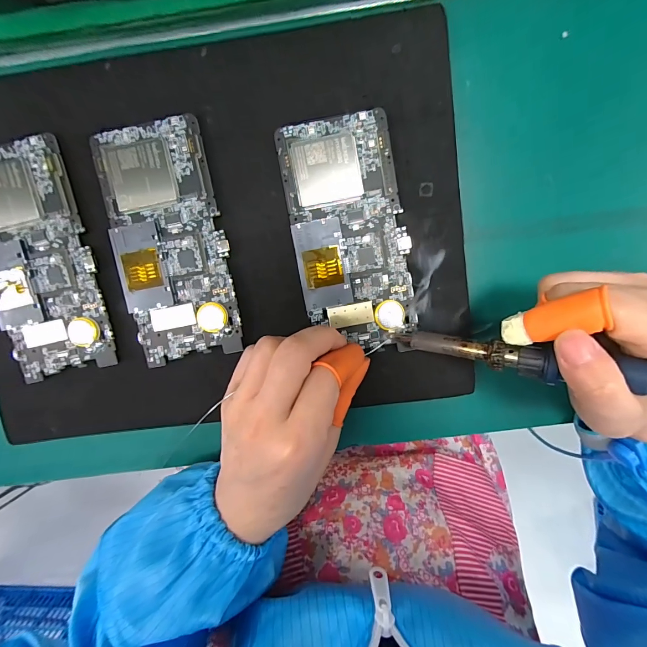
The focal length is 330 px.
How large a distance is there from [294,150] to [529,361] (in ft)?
0.601

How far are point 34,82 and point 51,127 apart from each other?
0.027 m

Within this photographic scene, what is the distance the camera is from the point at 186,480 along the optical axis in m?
0.215

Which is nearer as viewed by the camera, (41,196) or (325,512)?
(41,196)

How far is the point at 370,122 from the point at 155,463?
0.309 metres

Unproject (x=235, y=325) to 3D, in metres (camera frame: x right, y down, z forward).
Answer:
(-0.060, 0.002, 0.227)

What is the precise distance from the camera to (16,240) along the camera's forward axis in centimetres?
21.8

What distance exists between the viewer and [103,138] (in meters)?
0.213

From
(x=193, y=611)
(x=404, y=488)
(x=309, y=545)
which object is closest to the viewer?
(x=193, y=611)

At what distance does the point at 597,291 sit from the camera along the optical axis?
14.3 cm

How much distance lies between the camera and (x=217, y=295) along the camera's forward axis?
225 millimetres

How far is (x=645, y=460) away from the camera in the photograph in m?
0.205

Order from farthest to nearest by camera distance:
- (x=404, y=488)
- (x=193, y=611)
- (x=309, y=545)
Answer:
(x=404, y=488), (x=309, y=545), (x=193, y=611)

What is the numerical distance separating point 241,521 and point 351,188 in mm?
215

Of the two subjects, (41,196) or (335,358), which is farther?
(41,196)

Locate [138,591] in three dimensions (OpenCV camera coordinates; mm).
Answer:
(-103, 150, 186)

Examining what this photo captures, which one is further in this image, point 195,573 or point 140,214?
point 140,214

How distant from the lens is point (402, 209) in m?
0.217

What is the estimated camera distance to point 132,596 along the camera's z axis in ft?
0.606

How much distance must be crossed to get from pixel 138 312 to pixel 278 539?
0.185 m

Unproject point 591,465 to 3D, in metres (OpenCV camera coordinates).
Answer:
(0.208, 0.110, 0.258)

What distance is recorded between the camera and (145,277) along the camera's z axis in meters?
0.220

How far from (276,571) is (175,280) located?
0.208m
